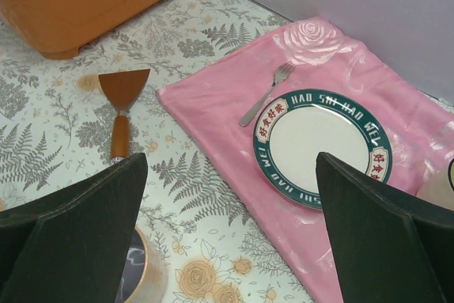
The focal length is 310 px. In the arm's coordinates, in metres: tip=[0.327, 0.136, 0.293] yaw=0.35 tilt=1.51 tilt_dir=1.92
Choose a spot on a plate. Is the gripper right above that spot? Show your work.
Plate: at (306, 123)
Where the gripper would land: (226, 272)
Offset right in the image ≈ 0.120 m
Offset up in the image ≈ 0.212 m
Image right, in the arm's axes = (cos(yaw), sin(yaw)) = (cos(0.35), sin(0.35)) = (0.939, 0.343)
Image up, in the arm's axes = (-sin(yaw), cos(yaw)) = (-0.343, 0.939)
Move = offset right × image right + offset up × image up = 0.120 × (0.939, 0.343) + 0.212 × (-0.343, 0.939) = (0.040, 0.240) m
New position = tip + move = (0.327, 0.136) + (0.040, 0.240) = (0.367, 0.376) m
Length of the move = √(0.040² + 0.240²) = 0.243 m
Lined up (within 0.02 m)? 0.243 ≥ 0.02, so no
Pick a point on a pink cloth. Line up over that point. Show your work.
Pink cloth: at (207, 103)
Where the gripper would land: (226, 272)
Offset right in the image ≈ -0.035 m
Offset up in the image ≈ 0.247 m
Image right, in the arm's axes = (cos(yaw), sin(yaw)) = (cos(0.35), sin(0.35)) = (0.939, 0.343)
Image up, in the arm's axes = (-sin(yaw), cos(yaw)) = (-0.343, 0.939)
Move = offset right × image right + offset up × image up = -0.035 × (0.939, 0.343) + 0.247 × (-0.343, 0.939) = (-0.118, 0.220) m
New position = tip + move = (0.327, 0.136) + (-0.118, 0.220) = (0.209, 0.356) m
Length of the move = √((-0.118)² + 0.220²) = 0.250 m
Lined up to begin with (within 0.02 m)? 0.250 ≥ 0.02, so no
